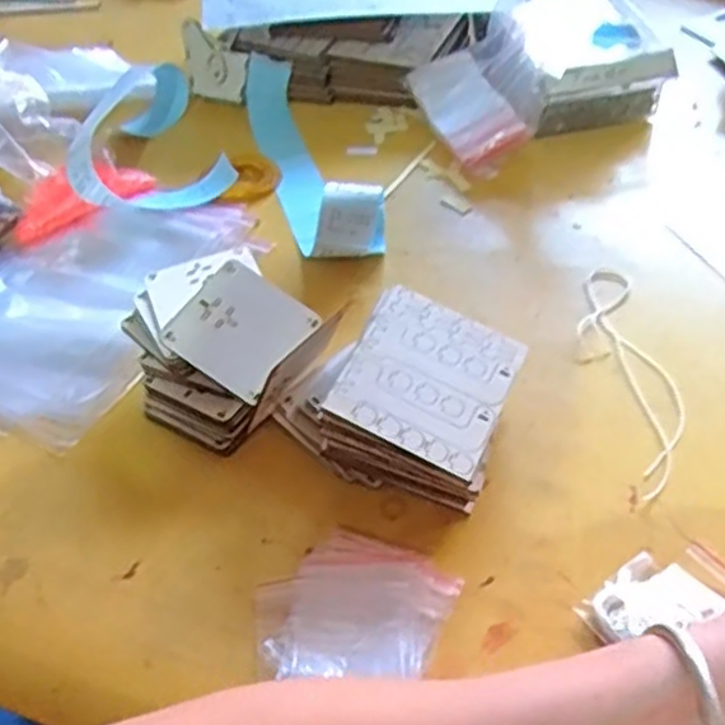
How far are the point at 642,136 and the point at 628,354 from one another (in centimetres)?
29.2

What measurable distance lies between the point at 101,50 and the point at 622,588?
769mm

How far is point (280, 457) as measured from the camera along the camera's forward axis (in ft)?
1.69

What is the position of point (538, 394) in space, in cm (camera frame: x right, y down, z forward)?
(11.4, 2.1, 52.7)

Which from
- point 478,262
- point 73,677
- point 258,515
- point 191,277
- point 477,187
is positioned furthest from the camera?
point 477,187

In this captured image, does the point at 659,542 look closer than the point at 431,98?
Yes

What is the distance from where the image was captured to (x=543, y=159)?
726 mm

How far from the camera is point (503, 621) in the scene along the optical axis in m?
0.42

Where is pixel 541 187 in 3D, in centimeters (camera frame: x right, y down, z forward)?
(15.2, -14.9, 69.7)

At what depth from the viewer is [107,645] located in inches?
17.19

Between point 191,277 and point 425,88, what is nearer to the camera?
point 191,277

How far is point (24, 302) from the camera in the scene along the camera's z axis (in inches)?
26.21

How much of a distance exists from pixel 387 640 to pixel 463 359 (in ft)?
0.53

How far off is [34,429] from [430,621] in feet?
0.98

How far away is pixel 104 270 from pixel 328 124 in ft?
0.82

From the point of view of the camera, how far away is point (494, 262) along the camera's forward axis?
633mm

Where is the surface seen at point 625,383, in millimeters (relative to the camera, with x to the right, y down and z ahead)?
(171, 14, 529)

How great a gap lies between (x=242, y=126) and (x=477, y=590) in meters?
0.50

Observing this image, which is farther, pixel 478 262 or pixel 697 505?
pixel 478 262

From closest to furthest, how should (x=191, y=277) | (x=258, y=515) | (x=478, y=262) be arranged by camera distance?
1. (x=258, y=515)
2. (x=191, y=277)
3. (x=478, y=262)

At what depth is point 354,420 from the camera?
17.42 inches

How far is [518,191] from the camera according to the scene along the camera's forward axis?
2.280 ft

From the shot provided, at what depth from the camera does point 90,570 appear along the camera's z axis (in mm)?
469
